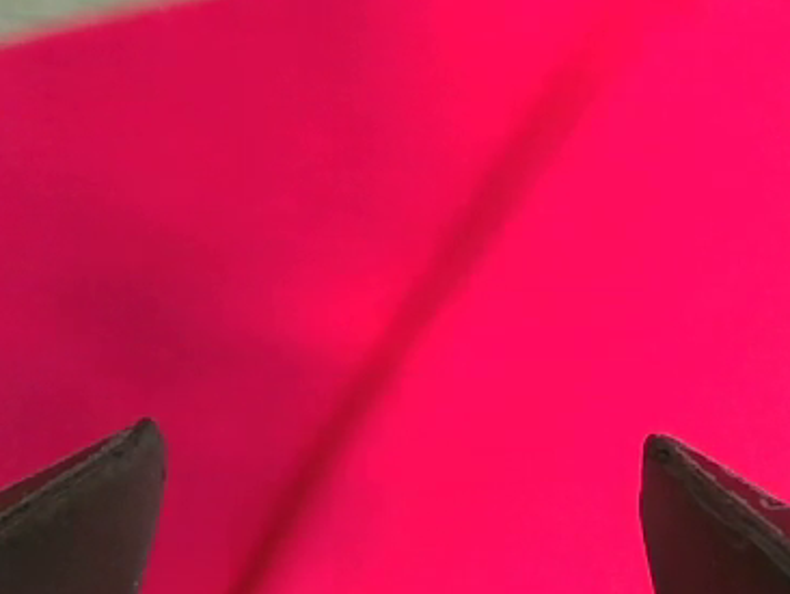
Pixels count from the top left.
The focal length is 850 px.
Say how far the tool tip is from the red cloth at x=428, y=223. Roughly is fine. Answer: 16cm
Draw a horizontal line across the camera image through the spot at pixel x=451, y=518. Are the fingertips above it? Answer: yes
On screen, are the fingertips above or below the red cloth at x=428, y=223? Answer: below
